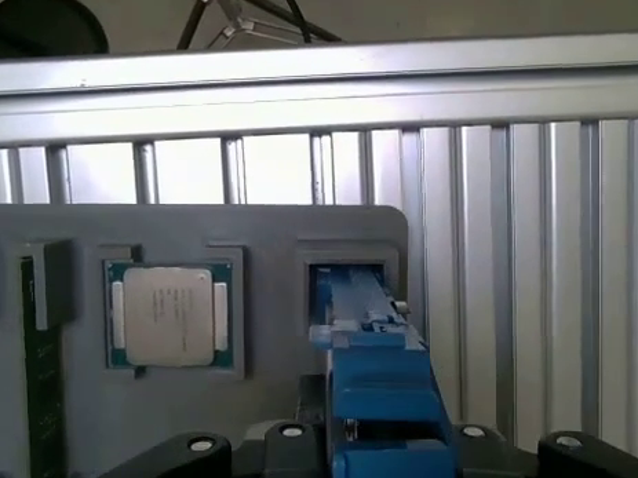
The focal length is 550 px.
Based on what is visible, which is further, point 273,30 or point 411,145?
point 273,30

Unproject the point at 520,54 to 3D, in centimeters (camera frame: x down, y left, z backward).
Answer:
(-8.2, -9.0, -24.1)

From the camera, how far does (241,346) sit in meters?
0.235

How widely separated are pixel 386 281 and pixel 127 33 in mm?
997

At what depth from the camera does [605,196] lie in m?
0.247

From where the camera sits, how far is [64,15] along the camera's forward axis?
3.330ft

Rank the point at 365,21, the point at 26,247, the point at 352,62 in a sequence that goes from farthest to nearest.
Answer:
the point at 365,21
the point at 352,62
the point at 26,247

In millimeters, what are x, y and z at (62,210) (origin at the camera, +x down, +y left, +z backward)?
(-13, 113, -240)

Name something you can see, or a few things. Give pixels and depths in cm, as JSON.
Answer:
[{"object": "green memory stick", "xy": [43, 376], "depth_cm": 23.2}, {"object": "plate", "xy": [223, 233], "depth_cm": 23.9}, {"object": "square silver chip", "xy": [172, 316], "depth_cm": 22.8}]

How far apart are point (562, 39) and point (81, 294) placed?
0.788 ft

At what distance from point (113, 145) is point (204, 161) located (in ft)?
0.136

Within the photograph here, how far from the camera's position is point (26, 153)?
24.3cm

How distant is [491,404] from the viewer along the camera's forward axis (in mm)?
251

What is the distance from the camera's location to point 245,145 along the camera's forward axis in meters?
0.243

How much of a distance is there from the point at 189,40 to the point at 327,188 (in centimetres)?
61.5

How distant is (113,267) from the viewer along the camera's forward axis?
0.230 metres

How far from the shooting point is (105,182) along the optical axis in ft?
0.799

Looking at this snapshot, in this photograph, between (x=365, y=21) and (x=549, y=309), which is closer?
(x=549, y=309)
